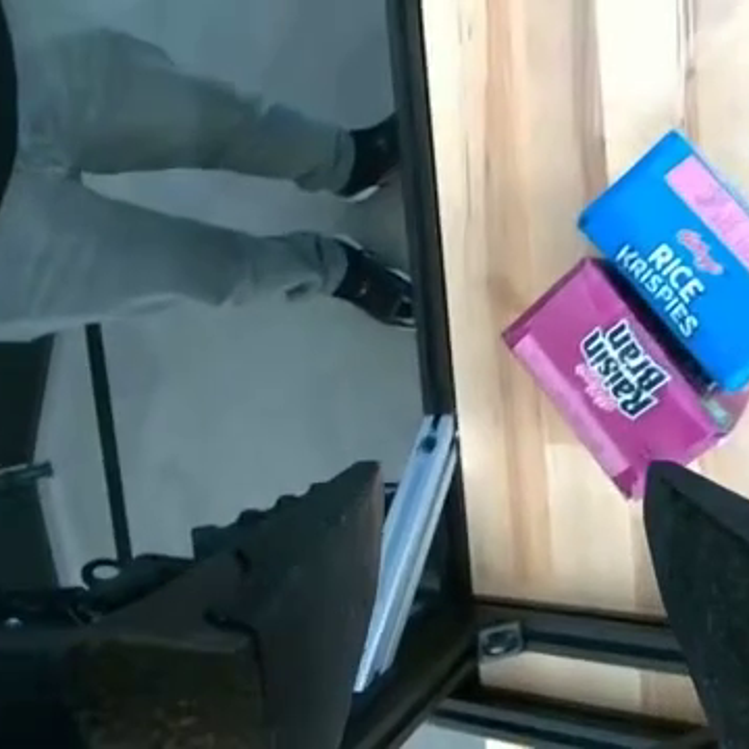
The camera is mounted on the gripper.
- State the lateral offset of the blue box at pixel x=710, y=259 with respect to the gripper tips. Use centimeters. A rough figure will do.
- Right: 6 cm
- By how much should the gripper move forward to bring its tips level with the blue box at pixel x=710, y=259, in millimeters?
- ~98 mm
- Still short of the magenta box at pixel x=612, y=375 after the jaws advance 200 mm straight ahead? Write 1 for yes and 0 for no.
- 0
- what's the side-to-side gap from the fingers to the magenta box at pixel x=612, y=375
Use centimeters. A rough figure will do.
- Right: 4 cm
